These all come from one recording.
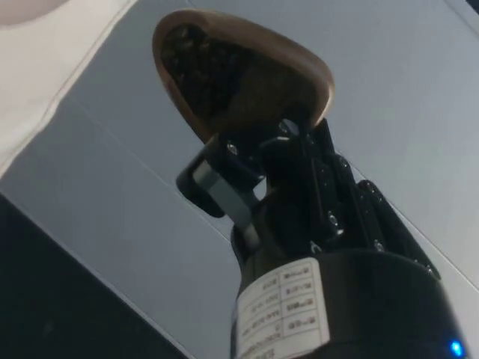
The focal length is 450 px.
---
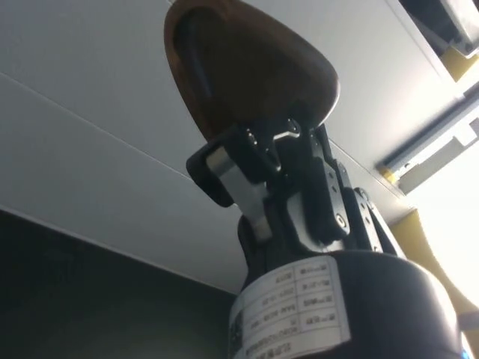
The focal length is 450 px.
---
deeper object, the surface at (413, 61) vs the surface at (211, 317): The surface at (211, 317)
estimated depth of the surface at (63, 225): 5.2 ft
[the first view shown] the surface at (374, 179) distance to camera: 4.0 ft
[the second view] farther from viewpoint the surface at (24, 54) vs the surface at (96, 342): The surface at (96, 342)
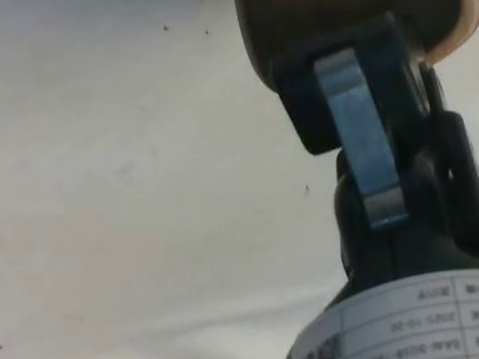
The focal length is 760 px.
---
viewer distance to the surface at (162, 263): 1.5 ft
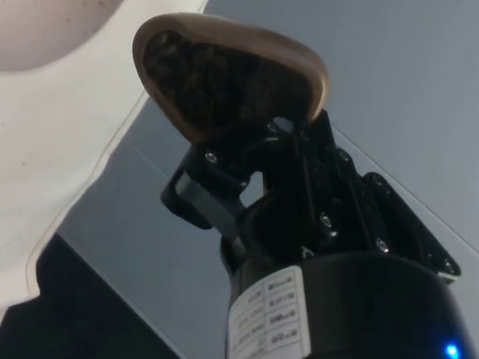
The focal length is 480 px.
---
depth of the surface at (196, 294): 4.6 ft
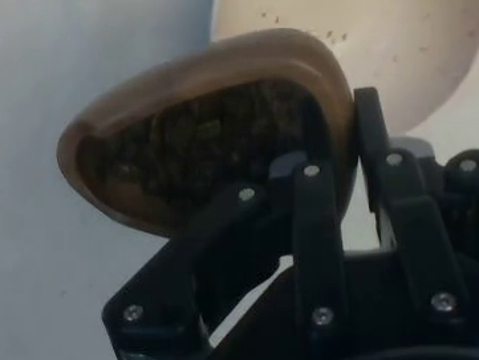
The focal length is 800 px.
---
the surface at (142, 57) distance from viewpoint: 1.3 ft
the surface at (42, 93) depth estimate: 1.3 ft
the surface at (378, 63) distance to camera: 1.3 ft
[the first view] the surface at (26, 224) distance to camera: 4.8 ft
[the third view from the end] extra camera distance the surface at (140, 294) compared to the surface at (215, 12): 0.7 ft
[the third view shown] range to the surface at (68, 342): 1.7 ft
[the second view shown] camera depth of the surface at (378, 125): 5.4 ft
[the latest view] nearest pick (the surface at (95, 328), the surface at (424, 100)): The surface at (424, 100)
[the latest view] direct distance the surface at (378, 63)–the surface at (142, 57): 0.4 ft
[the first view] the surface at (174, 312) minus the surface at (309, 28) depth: 1.2 ft
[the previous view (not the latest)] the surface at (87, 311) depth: 4.7 ft
